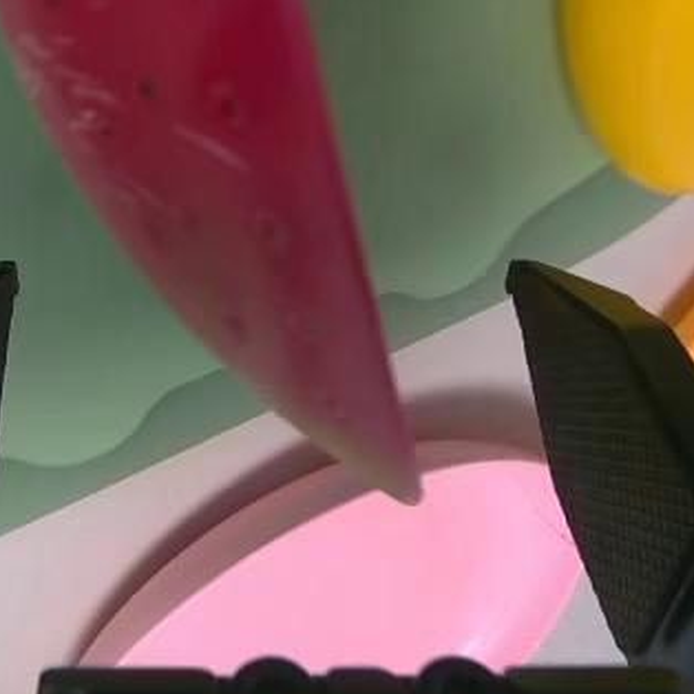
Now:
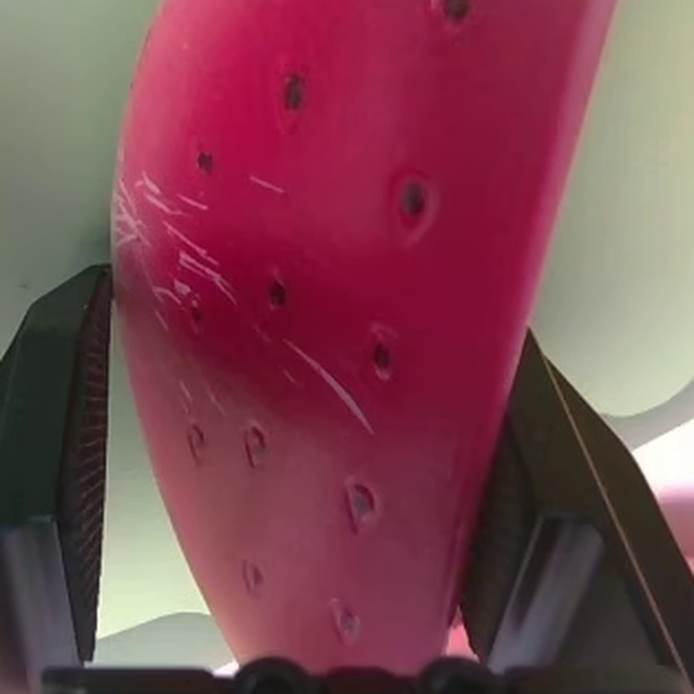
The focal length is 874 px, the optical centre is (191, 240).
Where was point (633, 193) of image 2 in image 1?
[430, 80]
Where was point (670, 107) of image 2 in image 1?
[464, 0]
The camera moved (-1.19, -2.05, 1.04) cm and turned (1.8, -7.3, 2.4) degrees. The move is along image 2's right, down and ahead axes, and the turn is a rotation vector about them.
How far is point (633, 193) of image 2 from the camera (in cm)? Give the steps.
Match in image 1: (430, 80)
Lens distortion: small
With the camera's turn undone = (430, 80) rotated by (-1.8, 7.3, -2.4) degrees = (546, 89)
Parallax in y = 89 - 193 = -104 px
Pixels from centre = 89 - 240 = -151 px
Depth = (focal length * move down - pixels from centre * move ahead) / parallax = (874 * (-2.05) - (-151) * 1.04) / (-104) = (-1791.7 - (-157.04)) / (-104) = -1634.66 / (-104) = 15.7 cm
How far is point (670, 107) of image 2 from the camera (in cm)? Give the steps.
Match in image 1: (464, 0)
Lens distortion: small
With the camera's turn undone = (464, 0) rotated by (-1.8, 7.3, -2.4) degrees = (579, 4)
Parallax in y = 4 - 107 = -103 px
Pixels from centre = 4 - 240 = -236 px
Depth = (focal length * move down - pixels from centre * move ahead) / parallax = (874 * (-2.05) - (-236) * 1.04) / (-103) = (-1791.7 - (-245.44)) / (-103) = -1546.26 / (-103) = 15.0 cm
